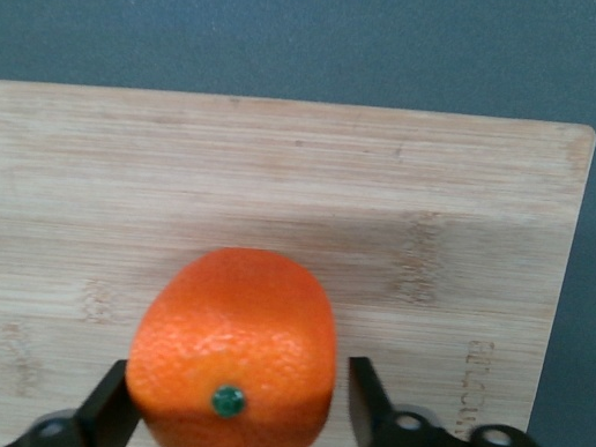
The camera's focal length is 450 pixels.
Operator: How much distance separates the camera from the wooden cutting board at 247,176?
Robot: 16.3 cm
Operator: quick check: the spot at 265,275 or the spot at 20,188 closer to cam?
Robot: the spot at 265,275
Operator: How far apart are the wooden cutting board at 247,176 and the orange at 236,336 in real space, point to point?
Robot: 6.5 cm
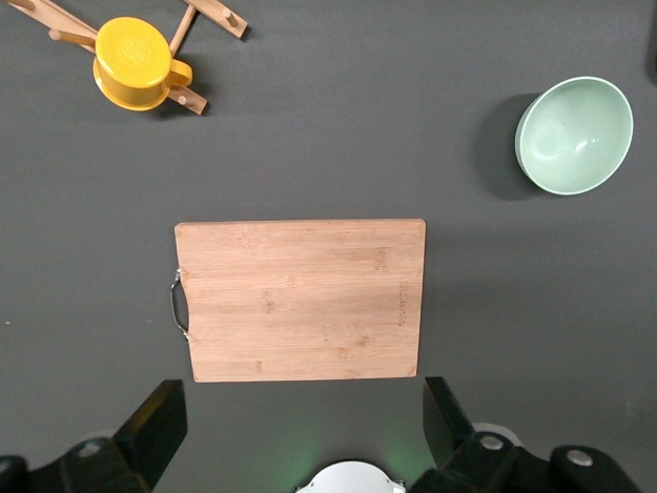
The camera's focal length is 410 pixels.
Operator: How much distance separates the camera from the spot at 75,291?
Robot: 56.4 cm
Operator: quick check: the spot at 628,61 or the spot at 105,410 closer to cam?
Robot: the spot at 628,61
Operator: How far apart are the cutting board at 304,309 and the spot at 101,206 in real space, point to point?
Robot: 30.2 cm
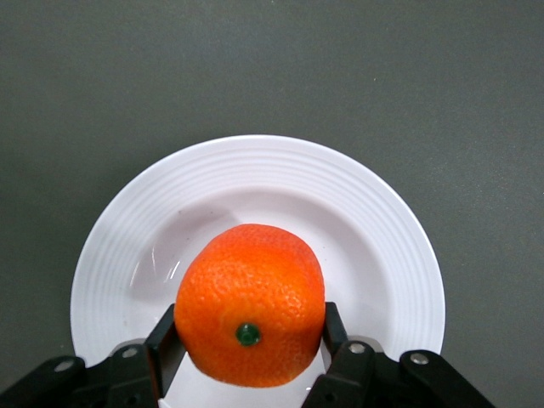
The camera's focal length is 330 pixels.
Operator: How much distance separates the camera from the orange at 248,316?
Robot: 11.9 cm
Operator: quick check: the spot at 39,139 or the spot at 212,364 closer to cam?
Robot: the spot at 212,364
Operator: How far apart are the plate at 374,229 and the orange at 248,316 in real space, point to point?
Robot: 10.6 cm
